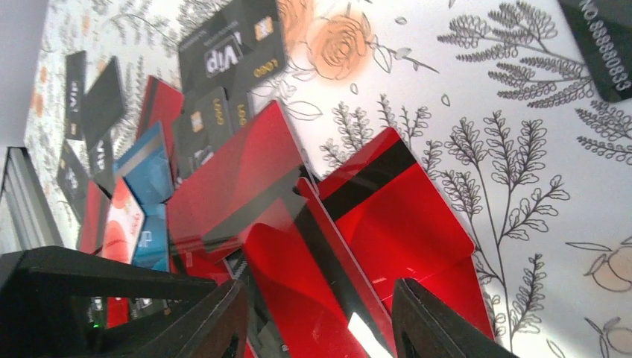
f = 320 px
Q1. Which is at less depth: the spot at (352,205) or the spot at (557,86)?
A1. The spot at (557,86).

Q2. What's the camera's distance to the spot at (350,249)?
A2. Approximately 13.1 cm.

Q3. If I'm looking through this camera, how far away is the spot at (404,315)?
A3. Approximately 8.7 cm.

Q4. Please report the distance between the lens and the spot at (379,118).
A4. Approximately 12.5 cm.

